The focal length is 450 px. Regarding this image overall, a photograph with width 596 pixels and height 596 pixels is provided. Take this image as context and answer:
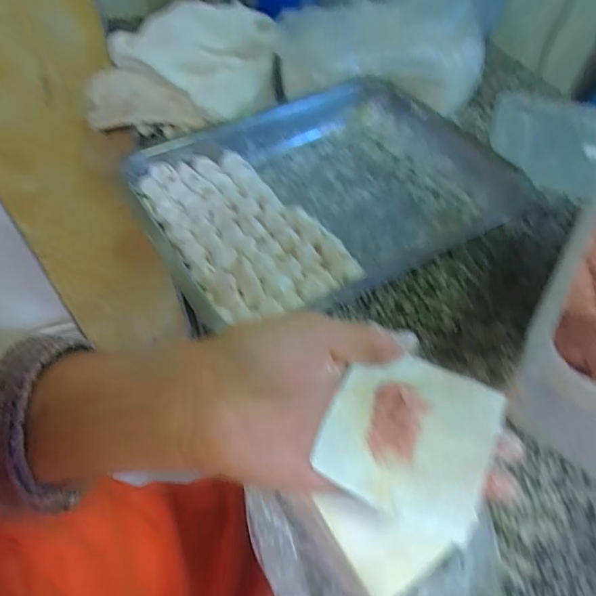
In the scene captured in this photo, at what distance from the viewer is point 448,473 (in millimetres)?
208

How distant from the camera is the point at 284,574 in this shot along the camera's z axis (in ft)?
0.828

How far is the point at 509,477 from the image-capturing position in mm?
200

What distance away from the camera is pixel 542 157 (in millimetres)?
561

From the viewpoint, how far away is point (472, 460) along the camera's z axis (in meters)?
0.208

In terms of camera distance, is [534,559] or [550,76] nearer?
[534,559]

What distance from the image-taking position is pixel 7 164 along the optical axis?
29.18 inches

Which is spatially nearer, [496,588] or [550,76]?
[496,588]

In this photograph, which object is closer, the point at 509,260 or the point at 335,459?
the point at 335,459

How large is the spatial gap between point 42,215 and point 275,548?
77.7cm

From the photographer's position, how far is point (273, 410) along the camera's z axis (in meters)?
0.200

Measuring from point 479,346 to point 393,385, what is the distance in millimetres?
196

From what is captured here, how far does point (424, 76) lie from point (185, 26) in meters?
0.291

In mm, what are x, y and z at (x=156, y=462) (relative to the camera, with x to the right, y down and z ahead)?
(-64, 74, 202)

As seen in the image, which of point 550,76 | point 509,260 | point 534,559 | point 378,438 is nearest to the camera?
point 378,438

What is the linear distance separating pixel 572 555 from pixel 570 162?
1.512 ft

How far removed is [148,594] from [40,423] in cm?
30.9

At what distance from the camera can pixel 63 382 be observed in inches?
8.51

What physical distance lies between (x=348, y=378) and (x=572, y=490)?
0.206 meters

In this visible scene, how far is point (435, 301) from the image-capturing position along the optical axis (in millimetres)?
398

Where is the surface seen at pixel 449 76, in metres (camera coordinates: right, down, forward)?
(0.191, -0.279, 0.563)

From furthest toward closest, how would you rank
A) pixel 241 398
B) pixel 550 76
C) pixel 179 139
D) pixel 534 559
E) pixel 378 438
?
1. pixel 550 76
2. pixel 179 139
3. pixel 534 559
4. pixel 378 438
5. pixel 241 398

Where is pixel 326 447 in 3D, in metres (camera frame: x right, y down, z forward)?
(0.014, 0.070, 0.210)
